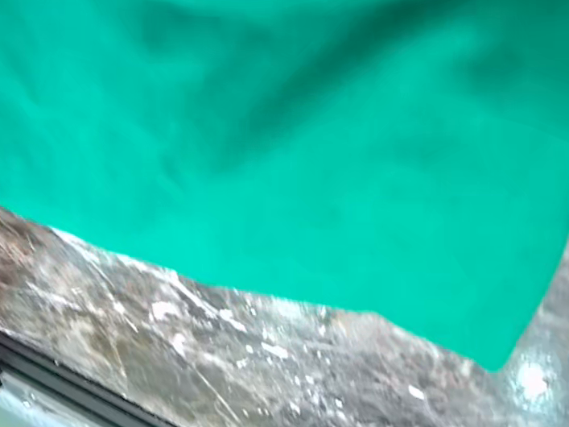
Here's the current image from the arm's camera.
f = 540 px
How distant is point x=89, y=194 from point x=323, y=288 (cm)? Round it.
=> 9 centimetres
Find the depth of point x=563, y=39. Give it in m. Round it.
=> 0.10 metres
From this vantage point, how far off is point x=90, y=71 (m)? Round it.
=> 0.17 metres
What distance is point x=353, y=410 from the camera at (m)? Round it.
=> 0.28 metres
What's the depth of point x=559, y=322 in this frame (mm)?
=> 190 millimetres
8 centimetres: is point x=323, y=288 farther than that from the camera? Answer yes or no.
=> yes
